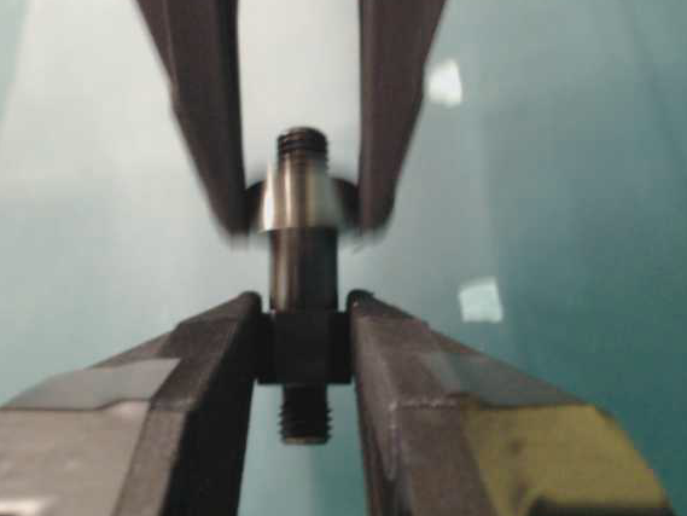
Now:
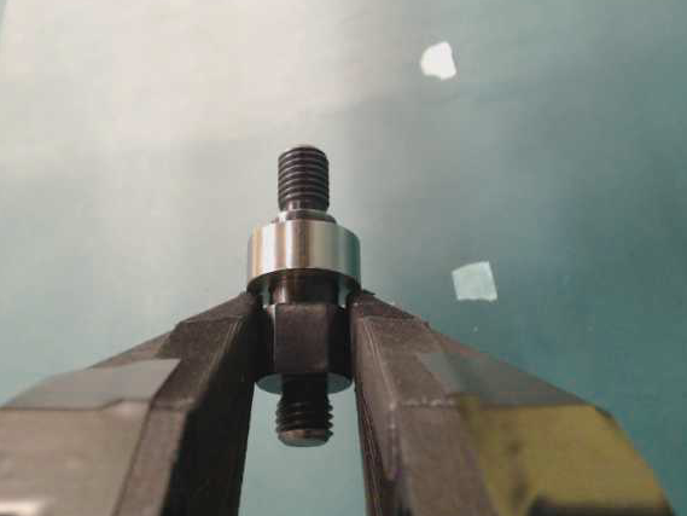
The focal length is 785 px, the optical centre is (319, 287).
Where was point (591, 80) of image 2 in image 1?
[596, 103]
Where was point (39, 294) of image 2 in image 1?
[54, 312]
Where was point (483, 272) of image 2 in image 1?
[489, 291]
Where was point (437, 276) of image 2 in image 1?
[446, 295]
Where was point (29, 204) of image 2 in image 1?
[45, 224]
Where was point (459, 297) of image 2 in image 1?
[466, 317]
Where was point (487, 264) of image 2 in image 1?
[493, 283]
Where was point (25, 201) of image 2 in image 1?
[42, 221]
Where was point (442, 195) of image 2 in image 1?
[450, 215]
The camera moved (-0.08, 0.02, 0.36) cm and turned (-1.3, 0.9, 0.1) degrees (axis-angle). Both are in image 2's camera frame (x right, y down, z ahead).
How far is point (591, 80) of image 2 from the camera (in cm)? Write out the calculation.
In image 1: (596, 103)
Lens distortion: small
With the camera's turn undone = (596, 103) rotated by (1.3, -0.9, -0.1) degrees = (583, 85)
Parallax in x = 583 - 591 = -8 px, too small to triangulate
Estimated depth ~ 21.8 cm
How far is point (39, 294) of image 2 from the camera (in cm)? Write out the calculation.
In image 1: (54, 312)
Lens distortion: small
With the camera's turn undone = (54, 312) rotated by (1.3, -0.9, -0.1) degrees = (40, 295)
Parallax in x = 40 - 39 = 1 px, too small to triangulate
Estimated depth ~ 24.6 cm
